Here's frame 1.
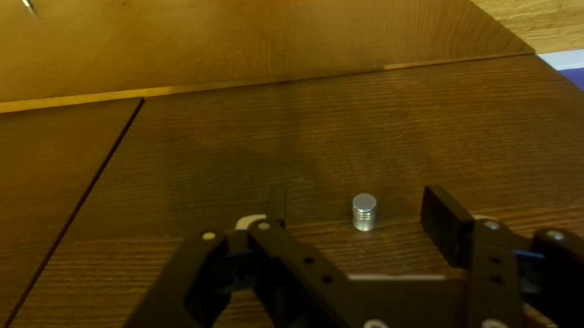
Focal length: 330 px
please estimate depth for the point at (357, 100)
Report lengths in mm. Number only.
269

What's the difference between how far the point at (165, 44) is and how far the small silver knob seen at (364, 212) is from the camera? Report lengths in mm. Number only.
215

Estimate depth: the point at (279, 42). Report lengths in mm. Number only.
362

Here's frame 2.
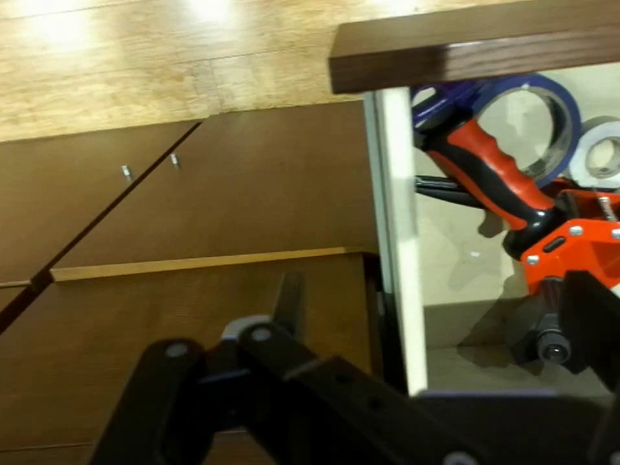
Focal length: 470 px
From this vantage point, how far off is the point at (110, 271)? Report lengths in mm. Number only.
539

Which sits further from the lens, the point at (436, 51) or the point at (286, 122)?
point at (286, 122)

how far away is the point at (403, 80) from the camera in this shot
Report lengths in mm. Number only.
218

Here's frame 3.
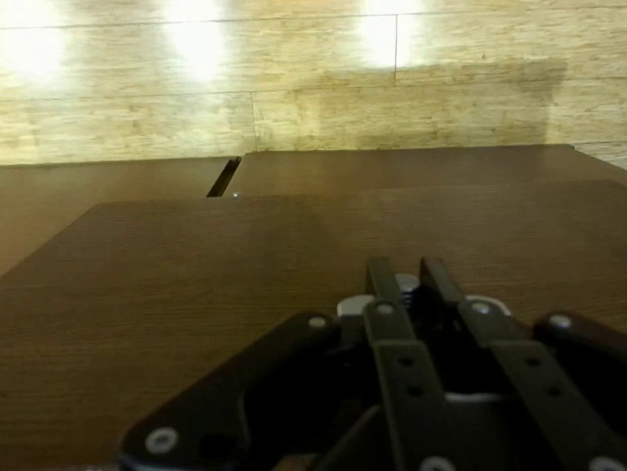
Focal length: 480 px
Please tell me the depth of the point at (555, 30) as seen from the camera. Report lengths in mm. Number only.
1003

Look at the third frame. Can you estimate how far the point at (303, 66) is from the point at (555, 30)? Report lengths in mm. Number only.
534

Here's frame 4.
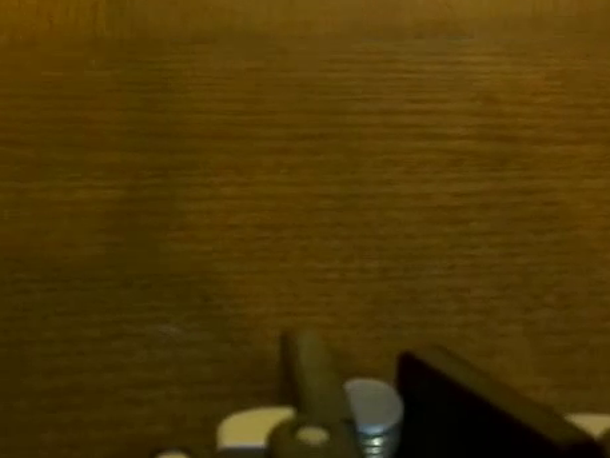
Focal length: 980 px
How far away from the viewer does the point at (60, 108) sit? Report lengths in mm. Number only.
276

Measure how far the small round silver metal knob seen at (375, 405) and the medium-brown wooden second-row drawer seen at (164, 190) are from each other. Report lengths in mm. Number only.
105

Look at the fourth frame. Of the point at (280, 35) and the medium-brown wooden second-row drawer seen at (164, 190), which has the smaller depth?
medium-brown wooden second-row drawer seen at (164, 190)

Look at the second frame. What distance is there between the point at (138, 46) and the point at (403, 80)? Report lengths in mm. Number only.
1105

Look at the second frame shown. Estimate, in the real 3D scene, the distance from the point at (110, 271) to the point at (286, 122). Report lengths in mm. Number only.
606

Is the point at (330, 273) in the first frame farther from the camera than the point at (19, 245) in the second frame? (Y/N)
N.

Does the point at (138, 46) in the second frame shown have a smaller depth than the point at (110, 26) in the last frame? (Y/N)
N.

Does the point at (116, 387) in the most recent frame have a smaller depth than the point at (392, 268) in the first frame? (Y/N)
N.

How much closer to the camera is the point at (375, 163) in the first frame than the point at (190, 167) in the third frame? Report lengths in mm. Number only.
778

